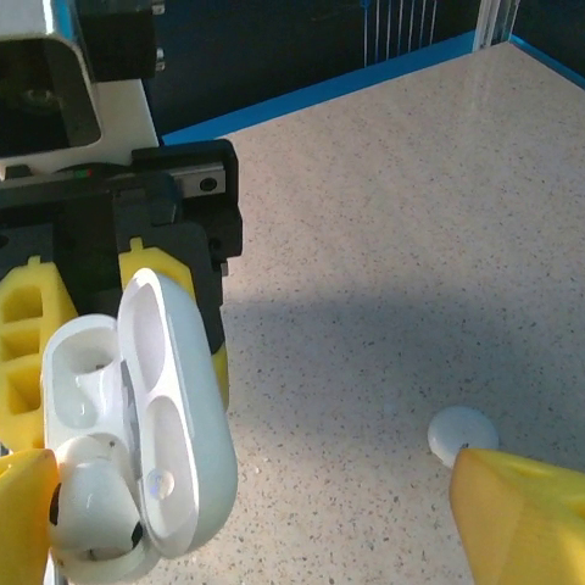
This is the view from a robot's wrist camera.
To avoid the earbud at (96,512), the gripper should sidestep right.
Best lateral move for the gripper to clear the case at (156,427): right.
